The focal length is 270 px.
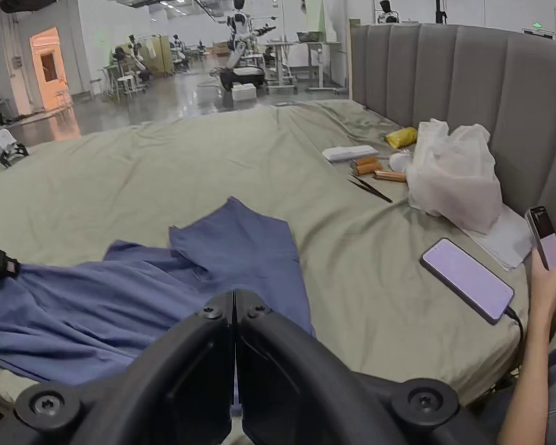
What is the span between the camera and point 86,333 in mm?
282

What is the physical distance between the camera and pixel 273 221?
1.555 ft

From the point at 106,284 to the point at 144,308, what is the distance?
73mm

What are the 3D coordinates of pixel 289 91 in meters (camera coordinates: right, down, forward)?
(0.208, -1.949, 3.694)

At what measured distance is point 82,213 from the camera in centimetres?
50.0

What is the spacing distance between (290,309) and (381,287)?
5.31 inches

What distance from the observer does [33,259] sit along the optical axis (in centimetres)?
37.3

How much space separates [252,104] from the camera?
122.38 inches

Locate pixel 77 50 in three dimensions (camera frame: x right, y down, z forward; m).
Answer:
(-5.010, -4.208, 4.448)

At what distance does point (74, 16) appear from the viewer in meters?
3.88

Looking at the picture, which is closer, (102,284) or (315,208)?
(102,284)

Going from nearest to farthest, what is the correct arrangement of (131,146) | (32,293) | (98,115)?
(32,293) < (131,146) < (98,115)

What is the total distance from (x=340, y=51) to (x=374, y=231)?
3.73 metres

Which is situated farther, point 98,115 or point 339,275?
point 98,115

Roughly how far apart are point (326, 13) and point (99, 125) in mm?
3722

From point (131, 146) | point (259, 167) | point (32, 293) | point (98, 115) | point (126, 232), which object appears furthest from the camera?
point (98, 115)

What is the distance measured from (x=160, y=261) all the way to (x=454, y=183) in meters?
0.50

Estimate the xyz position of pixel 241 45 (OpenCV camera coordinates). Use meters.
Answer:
(-0.505, -2.696, 3.463)

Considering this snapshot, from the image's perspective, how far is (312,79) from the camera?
165.92 inches

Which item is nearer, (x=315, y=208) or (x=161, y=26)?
(x=315, y=208)

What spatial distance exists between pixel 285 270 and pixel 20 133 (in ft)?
20.33

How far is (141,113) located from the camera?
3369mm

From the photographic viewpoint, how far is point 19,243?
15.79 inches
